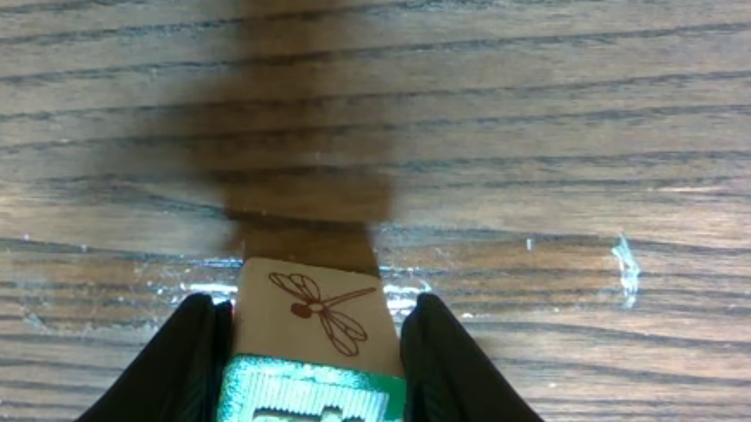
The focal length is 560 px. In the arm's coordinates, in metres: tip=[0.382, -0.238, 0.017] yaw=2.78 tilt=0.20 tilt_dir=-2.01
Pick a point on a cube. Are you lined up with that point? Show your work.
Cube: pixel (307, 302)
Where the gripper would land: (293, 325)
Offset right in the image ≈ 0.003 m
Offset up in the image ≈ -0.002 m
Image right, in the arm's axes = (cos(yaw), sin(yaw)) = (cos(2.78), sin(2.78)) = (-0.935, 0.354)
Image up, in the arm's axes = (-sin(yaw), cos(yaw)) = (-0.354, -0.935)
Move = offset right · image right + offset up · image up = 0.003 · (-0.935, 0.354) + (-0.002) · (-0.354, -0.935) = (-0.002, 0.003) m
New position = tip + move = (0.382, -0.238) + (-0.002, 0.003) = (0.380, -0.235) m
Distance to move = √((-0.002)² + 0.003²) = 0.004 m
Lined up (within 0.02 m)? 0.004 < 0.02, so yes
